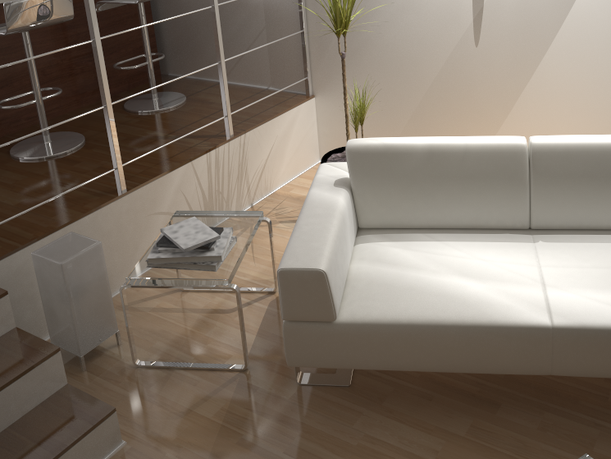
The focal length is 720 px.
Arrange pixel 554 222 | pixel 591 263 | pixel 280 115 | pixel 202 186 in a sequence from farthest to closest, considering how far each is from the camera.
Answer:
pixel 280 115, pixel 202 186, pixel 554 222, pixel 591 263

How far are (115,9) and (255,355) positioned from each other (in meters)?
2.71

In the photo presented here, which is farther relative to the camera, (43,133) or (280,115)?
(280,115)

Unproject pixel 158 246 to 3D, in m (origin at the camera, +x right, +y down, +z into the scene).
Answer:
(-0.56, 0.06, 2.85)

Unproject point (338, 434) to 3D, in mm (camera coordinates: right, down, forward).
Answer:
(114, 677, 2582)

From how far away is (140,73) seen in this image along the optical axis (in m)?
4.91

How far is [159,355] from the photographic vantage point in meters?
3.05

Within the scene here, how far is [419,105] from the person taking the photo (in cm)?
403

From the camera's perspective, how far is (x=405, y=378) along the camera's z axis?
2.79 m

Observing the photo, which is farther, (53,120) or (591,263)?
(53,120)

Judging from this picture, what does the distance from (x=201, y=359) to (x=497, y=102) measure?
1989 mm

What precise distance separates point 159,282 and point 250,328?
20.7 inches

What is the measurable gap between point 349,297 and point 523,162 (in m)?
0.88

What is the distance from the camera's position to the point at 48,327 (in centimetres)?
303

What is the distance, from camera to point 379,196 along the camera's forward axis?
292cm

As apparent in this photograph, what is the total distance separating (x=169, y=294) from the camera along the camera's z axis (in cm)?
344

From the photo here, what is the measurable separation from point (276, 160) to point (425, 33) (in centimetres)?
115

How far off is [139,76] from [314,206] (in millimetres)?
2610

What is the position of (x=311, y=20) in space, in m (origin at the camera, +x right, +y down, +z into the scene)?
(0.03, -1.25, 4.21)

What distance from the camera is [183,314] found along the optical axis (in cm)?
328

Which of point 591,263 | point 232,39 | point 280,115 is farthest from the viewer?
point 232,39

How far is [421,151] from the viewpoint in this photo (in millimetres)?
2852

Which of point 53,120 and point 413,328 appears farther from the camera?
point 53,120
